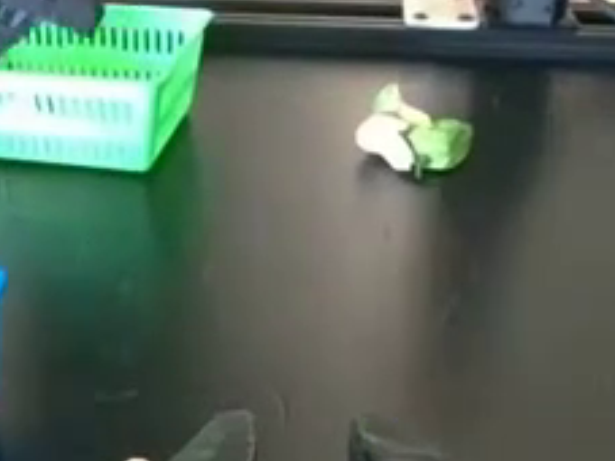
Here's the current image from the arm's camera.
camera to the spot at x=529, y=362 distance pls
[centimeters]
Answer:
about 34.8cm
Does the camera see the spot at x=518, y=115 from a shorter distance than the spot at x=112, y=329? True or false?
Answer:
false
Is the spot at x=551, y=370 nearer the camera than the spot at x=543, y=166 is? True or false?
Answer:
true
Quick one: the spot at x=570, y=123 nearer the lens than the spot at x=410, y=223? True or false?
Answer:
false
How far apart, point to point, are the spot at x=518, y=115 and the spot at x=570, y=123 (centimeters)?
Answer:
about 3.0cm
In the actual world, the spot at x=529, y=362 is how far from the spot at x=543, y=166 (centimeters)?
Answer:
about 16.9cm
